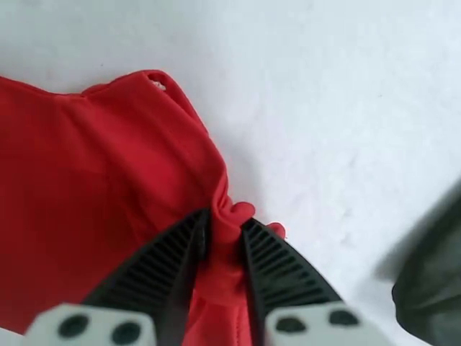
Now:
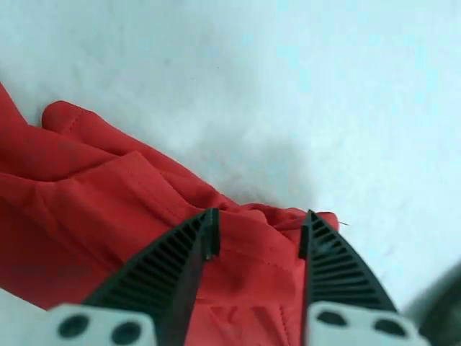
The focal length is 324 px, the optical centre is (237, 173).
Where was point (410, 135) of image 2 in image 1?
[345, 85]
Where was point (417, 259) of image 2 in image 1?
[381, 215]
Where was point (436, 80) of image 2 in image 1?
[365, 9]
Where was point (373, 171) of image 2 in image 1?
[310, 134]
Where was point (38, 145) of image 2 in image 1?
out of view
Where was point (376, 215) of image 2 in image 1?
[324, 179]
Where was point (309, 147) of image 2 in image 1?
[231, 125]
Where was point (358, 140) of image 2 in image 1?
[284, 104]
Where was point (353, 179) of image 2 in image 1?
[289, 148]
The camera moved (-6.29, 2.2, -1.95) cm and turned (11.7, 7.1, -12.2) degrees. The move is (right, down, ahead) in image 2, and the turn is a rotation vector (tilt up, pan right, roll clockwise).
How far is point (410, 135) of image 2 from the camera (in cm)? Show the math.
Match in image 1: (345, 85)
Lens distortion: small
Without the rotation = (345, 85) rotated by (-11.7, -7.1, 12.2) degrees = (308, 174)
Parallax in x = 308 - 410 = -102 px
Pixels from centre = 308 - 237 = 71 px
Depth = (focal length · move right - pixels from centre · move ahead) / parallax = (324 · (-6.29) - 71 · (-1.95)) / (-102) = (-2037.96 - (-138.45)) / (-102) = -1899.51 / (-102) = 18.6 cm
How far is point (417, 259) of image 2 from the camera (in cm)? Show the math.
Match in image 1: (381, 215)
Lens distortion: small
Without the rotation = (381, 215) rotated by (-11.7, -7.1, 12.2) degrees = (323, 307)
Parallax in x = 323 - 417 = -94 px
Pixels from centre = 323 - 237 = 86 px
Depth = (focal length · move right - pixels from centre · move ahead) / parallax = (324 · (-6.29) - 86 · (-1.95)) / (-94) = (-2037.96 - (-167.7)) / (-94) = -1870.26 / (-94) = 19.9 cm
